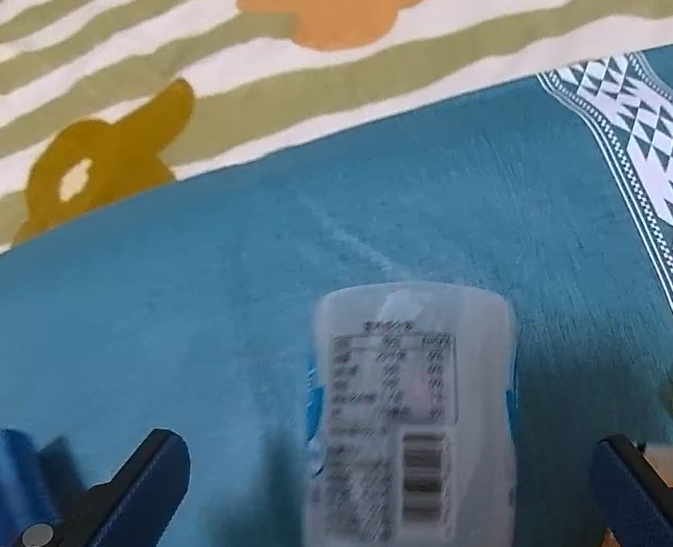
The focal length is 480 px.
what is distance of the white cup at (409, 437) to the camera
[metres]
about 0.105 m

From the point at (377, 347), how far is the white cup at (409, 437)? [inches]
about 0.9 in

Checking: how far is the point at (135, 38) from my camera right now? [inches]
about 21.5 in

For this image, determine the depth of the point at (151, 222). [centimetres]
about 21.3 cm

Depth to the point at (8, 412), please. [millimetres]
about 192 mm

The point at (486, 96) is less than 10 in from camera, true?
yep

